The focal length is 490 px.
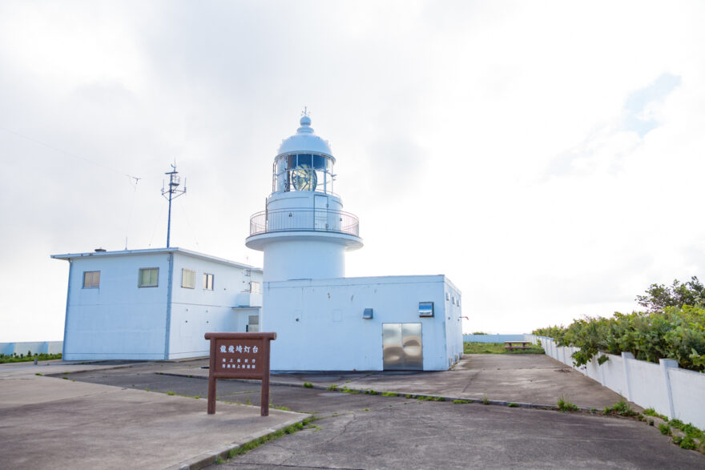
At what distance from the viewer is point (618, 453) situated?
5969 millimetres

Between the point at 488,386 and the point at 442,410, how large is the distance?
3654 millimetres

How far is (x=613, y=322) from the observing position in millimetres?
11227

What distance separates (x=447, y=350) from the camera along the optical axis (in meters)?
17.4

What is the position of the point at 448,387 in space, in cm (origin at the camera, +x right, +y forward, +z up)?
(240, 1226, -384)

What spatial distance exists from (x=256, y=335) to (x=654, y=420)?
6.69 m

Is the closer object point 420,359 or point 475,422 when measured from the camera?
point 475,422

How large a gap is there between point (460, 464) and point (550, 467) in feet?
3.21

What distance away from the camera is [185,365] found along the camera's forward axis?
21.2 meters

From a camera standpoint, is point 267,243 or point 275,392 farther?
point 267,243

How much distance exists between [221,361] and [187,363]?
49.5ft

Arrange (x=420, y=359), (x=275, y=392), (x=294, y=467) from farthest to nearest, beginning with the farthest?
(x=420, y=359), (x=275, y=392), (x=294, y=467)

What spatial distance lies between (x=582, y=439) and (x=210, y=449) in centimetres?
494

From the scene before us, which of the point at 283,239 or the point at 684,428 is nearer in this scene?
the point at 684,428

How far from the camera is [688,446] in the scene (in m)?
6.25

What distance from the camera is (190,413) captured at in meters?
8.65

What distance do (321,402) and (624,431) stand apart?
5.79m

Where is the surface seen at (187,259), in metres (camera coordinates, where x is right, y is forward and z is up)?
(-8.79, 25.98, -1.32)

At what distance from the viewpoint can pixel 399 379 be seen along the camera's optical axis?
1490 centimetres

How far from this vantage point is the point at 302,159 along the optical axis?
20.2m

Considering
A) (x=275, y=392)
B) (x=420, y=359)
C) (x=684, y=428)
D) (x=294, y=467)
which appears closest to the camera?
(x=294, y=467)

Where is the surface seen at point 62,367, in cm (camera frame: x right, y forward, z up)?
(-1190, 2009, -546)

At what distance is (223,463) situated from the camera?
5.61m
